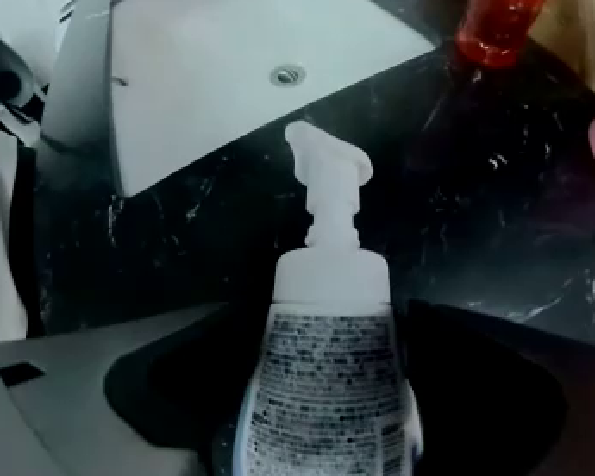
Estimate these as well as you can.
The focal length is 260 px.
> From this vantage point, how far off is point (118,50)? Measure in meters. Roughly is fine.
0.24 m
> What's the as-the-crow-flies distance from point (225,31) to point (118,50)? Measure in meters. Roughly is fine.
0.14 m
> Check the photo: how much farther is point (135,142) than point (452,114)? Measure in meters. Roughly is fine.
0.05 m
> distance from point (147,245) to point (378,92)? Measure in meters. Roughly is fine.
0.19 m
